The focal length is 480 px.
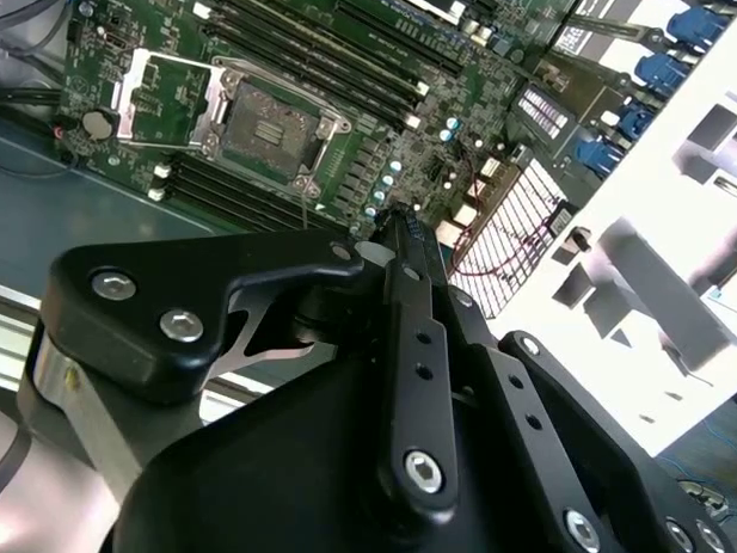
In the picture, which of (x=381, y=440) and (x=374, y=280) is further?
(x=374, y=280)

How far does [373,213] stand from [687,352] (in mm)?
229

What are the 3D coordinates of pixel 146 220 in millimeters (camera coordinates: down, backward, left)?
(-42, -349, 164)

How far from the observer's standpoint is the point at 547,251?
214mm

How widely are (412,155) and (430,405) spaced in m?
0.290

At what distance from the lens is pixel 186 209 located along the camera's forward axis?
1.221ft

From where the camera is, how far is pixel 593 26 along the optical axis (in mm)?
257

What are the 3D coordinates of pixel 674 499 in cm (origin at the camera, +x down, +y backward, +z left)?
(4.1, -8.6, -5.6)

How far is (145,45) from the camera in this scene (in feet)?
1.026

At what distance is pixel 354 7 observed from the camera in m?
0.294

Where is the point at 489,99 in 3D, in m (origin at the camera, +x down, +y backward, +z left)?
(-0.121, -0.322, -0.083)

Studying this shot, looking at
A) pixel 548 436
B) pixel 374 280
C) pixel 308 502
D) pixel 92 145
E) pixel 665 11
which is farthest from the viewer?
pixel 92 145

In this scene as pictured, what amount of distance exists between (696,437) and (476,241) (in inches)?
72.30

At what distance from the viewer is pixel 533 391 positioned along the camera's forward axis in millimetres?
95

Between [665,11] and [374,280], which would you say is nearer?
[374,280]

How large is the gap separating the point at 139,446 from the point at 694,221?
0.436 metres

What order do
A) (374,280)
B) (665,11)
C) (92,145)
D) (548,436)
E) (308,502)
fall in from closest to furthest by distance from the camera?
(308,502) → (548,436) → (374,280) → (665,11) → (92,145)

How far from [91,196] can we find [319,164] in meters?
0.168

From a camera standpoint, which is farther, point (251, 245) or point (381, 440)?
point (251, 245)

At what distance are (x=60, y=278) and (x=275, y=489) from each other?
0.156ft

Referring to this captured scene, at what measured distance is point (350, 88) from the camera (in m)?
0.321

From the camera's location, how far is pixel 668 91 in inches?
7.68

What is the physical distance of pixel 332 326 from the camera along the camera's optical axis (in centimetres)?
11.3
